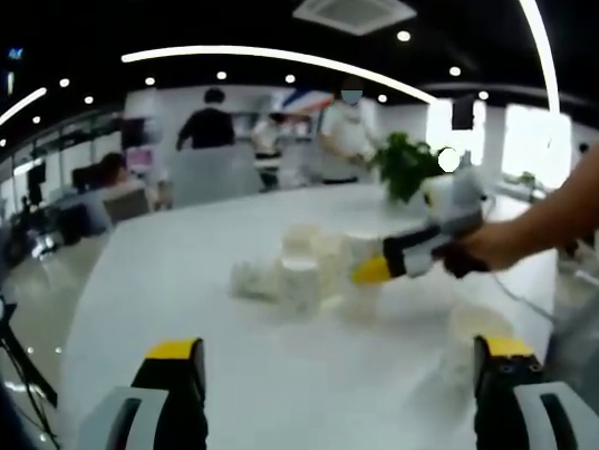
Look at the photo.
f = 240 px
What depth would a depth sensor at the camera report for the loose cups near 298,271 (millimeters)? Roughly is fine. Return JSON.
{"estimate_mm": 308}
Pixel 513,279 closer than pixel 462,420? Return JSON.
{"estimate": false}
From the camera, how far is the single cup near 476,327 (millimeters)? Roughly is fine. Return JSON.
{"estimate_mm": 165}
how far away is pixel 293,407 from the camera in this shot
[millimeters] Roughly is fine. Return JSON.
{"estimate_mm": 194}
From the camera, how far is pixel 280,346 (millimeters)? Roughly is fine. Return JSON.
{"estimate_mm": 280}
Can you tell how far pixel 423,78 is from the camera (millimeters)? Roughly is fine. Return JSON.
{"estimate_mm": 3840}
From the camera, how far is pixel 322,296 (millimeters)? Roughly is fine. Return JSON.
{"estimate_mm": 360}
